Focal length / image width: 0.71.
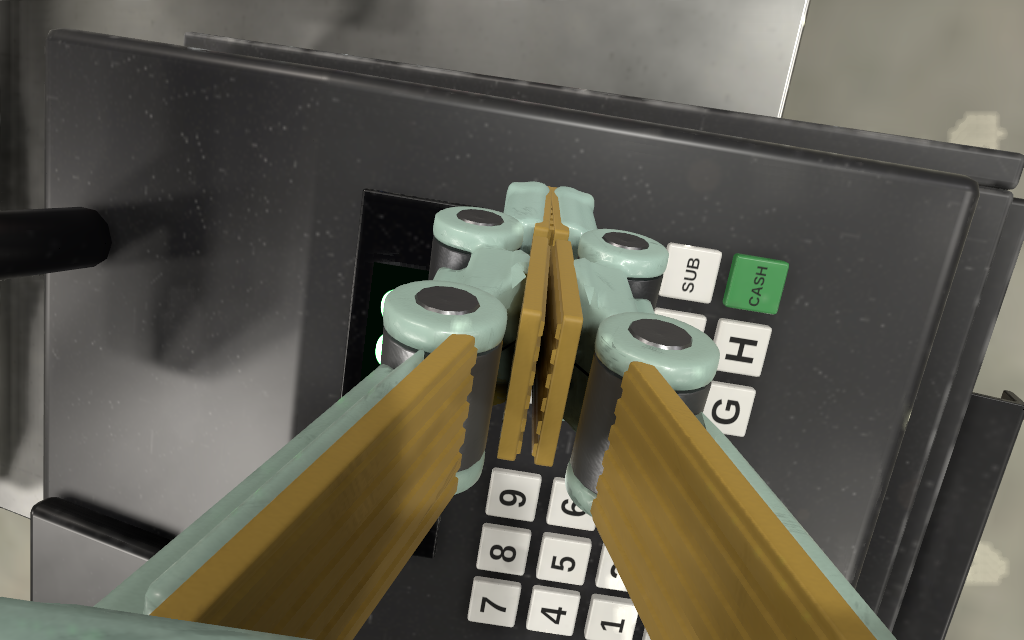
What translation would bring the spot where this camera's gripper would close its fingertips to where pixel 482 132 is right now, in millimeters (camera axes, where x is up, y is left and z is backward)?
(49, 18, -53)

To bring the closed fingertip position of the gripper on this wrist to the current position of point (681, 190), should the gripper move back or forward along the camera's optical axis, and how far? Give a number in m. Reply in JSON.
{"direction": "forward", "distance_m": 0.057}

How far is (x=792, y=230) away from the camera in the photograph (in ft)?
0.849

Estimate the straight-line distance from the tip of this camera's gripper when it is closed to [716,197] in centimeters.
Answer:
8.9

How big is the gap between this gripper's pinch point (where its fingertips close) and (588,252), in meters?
0.035

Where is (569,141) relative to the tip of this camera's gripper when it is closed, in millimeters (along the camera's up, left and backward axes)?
(46, -12, -53)

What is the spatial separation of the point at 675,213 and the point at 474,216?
0.112 m

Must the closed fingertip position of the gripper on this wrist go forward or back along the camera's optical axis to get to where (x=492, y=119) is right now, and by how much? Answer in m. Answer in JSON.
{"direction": "forward", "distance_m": 0.052}

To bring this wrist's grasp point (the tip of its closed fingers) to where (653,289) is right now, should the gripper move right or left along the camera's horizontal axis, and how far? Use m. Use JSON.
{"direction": "right", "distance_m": 0.024}

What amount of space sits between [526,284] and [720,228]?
0.141 metres

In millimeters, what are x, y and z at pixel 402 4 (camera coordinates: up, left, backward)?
(190, 66, -442)

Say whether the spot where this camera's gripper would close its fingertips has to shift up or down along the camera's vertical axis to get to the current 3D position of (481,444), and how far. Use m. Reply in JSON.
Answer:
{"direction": "down", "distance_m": 0.038}

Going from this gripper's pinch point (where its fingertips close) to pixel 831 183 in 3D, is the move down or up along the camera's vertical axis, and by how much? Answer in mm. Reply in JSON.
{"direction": "up", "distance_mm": 32}

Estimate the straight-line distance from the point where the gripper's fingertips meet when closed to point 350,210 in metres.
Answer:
0.092

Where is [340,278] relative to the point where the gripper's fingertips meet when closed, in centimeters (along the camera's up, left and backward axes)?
(-0.1, 7.0, -6.6)

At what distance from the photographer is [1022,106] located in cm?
106.1

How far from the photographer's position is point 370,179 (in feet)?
0.842

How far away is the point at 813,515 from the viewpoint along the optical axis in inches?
11.26

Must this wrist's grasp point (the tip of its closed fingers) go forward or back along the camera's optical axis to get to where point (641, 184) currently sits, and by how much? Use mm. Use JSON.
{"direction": "forward", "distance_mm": 56}

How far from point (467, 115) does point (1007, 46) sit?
44.44 inches
